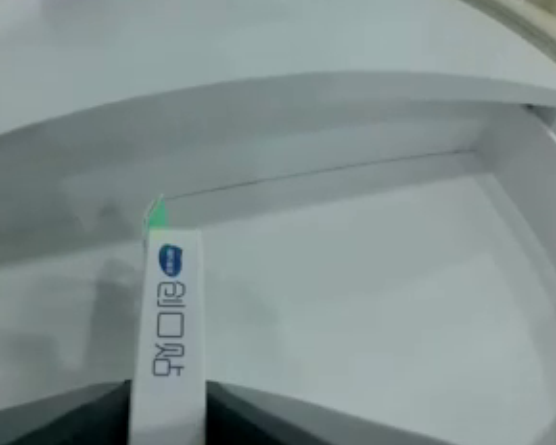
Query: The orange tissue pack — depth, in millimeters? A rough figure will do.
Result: can't see any orange tissue pack
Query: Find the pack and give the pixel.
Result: (169, 342)
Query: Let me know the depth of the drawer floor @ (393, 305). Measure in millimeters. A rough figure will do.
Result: 207
